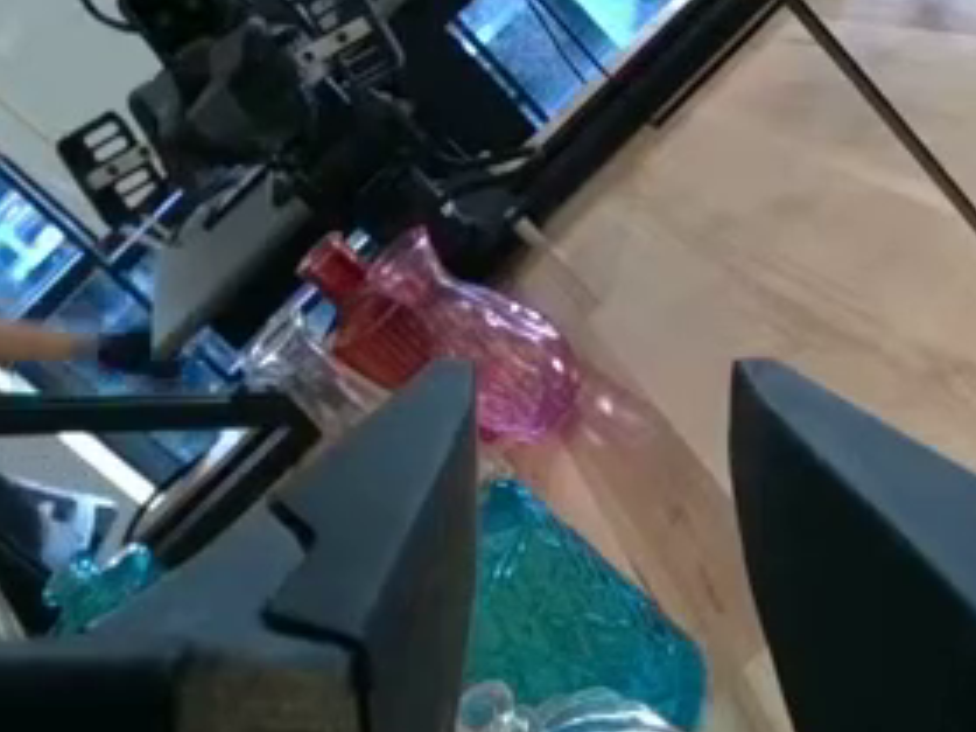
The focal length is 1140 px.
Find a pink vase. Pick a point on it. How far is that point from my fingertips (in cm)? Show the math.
Where the fingertips would meet: pixel (621, 404), depth ≈ 10.9 cm
Pink vase: pixel (414, 316), depth ≈ 55.8 cm
Forward = object depth - fingertip depth = 55.8 - 10.9 = 44.9 cm
Right of the fingertips ≈ -5.7 cm
Down from the fingertips ≈ 3.4 cm
Straight-line distance = √(forward² + right² + down²) = √(44.9² + (-5.7)² + 3.4²) = 45.4 cm
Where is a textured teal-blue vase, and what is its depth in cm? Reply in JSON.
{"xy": [571, 628], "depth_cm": 32.3}
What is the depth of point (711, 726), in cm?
33.3
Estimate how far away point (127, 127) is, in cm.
60.3
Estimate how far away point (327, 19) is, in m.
0.584
